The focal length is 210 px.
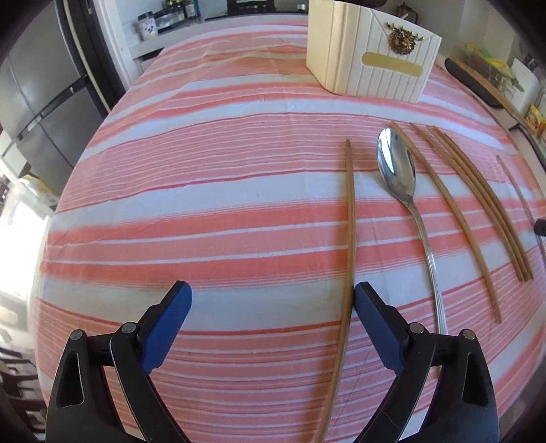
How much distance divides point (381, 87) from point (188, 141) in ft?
0.785

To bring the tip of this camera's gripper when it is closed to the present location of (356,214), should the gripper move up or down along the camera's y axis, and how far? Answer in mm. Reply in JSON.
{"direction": "up", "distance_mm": 43}

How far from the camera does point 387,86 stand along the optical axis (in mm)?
195

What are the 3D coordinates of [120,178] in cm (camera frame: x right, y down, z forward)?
(-14.8, -4.6, 16.4)

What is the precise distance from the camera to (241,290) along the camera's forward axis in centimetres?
11.8

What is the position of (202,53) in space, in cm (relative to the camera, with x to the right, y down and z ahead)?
(-14.6, -37.0, 32.2)

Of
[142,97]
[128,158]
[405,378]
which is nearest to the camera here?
[405,378]

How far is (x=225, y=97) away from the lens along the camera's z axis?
21.1 cm

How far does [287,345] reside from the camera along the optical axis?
4.03 inches

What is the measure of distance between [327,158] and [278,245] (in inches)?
3.35

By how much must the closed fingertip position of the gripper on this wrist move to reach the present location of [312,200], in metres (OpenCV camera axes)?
(0.029, -0.053, 0.014)

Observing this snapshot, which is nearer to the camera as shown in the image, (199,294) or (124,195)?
(199,294)

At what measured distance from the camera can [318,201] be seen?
144 mm

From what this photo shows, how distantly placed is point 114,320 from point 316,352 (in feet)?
0.440

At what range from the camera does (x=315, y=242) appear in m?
0.130

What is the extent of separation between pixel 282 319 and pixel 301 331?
0.013 m

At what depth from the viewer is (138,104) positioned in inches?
9.22

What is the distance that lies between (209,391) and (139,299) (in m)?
0.074

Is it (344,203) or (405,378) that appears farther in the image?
(344,203)

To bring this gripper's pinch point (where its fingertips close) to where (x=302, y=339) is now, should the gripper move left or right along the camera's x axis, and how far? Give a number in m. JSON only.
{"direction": "right", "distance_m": 0.018}

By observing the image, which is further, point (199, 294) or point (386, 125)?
point (386, 125)

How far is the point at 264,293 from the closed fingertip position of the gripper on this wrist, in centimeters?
1.5

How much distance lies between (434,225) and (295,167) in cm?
12.3

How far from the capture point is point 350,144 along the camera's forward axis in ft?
0.559

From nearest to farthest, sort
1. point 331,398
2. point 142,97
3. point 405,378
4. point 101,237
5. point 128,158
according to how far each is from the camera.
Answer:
point 405,378, point 331,398, point 101,237, point 128,158, point 142,97

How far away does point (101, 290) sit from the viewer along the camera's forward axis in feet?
0.378

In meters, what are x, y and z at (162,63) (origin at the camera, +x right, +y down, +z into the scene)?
(-0.253, -0.379, 0.335)
